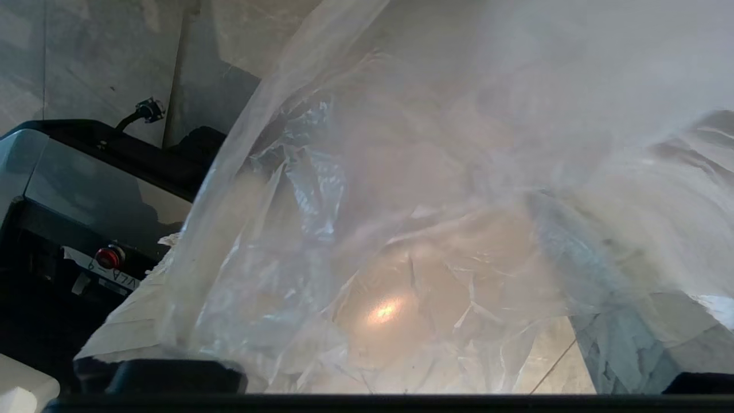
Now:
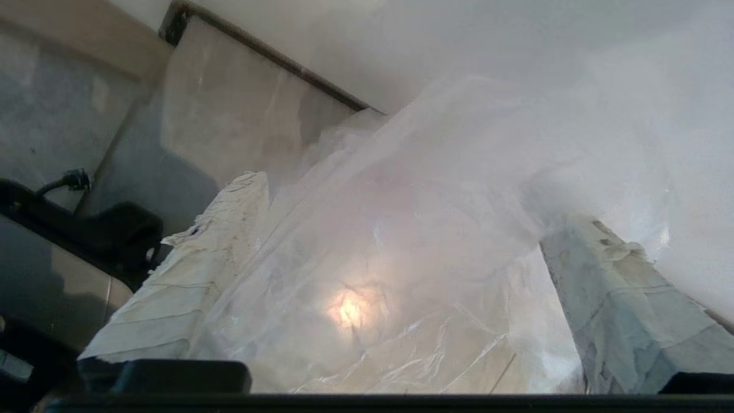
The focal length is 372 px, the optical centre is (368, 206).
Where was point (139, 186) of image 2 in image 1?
[211, 108]
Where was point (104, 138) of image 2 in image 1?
[168, 62]
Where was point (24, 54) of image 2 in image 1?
out of view
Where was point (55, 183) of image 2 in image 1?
[131, 117]
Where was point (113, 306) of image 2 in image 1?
hidden
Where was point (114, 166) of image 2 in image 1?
[184, 91]
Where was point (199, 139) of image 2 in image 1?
[257, 46]
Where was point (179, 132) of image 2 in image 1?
[236, 42]
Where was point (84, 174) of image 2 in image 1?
[154, 104]
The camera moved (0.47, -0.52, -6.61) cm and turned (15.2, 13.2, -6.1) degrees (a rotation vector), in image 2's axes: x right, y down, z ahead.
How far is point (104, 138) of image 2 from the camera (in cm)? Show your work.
Match in image 1: (168, 62)
Lens distortion: small
Corrected for the turn = (168, 62) rotated by (-15.2, -13.2, 6.1) degrees = (76, 127)
Shift in x = 76 - 104 = -28 px
Pixels from centre = 76 - 368 = -292 px
Depth = (focal length * move right - pixels from centre * move ahead) / shift = (372 * 0.47 - (-292) * (-6.61)) / (-28) = (174.84 - 1930.12) / (-28) = -1755.28 / (-28) = 62.7 cm
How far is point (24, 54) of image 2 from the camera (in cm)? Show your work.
Match in image 1: out of view, so can't triangulate
Estimated depth ≈ 61.2 cm
